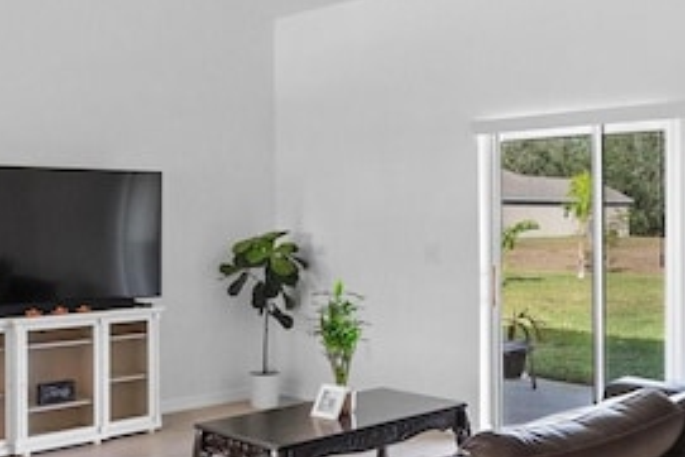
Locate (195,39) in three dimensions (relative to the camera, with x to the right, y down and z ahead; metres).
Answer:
(-1.08, -1.40, 6.96)

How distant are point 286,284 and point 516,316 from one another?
1799 millimetres

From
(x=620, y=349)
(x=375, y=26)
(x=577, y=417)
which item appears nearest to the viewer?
(x=577, y=417)

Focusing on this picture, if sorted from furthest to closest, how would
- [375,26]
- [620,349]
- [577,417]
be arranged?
[375,26] > [620,349] > [577,417]

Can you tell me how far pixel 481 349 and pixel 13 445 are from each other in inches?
113

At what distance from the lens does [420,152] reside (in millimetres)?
6323

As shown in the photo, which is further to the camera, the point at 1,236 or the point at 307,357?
the point at 307,357

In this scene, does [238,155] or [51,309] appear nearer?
[51,309]

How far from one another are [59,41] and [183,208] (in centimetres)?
144

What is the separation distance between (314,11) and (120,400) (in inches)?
124

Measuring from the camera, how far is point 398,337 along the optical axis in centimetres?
645

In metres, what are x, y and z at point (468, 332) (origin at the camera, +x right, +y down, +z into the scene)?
(0.80, 0.66, 6.02)

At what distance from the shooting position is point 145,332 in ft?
20.6

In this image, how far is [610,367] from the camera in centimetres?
547

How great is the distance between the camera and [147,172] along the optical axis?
639 centimetres

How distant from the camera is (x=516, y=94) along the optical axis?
5.71m

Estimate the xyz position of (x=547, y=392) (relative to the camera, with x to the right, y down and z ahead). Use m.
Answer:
(1.27, 1.01, 5.86)

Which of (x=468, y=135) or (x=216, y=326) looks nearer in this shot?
(x=468, y=135)

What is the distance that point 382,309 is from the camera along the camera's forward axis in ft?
21.5

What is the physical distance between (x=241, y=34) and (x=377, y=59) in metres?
1.24

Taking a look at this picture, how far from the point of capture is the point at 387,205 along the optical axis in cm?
654

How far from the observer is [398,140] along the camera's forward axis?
21.2 ft

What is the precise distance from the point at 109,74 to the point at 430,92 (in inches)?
86.7
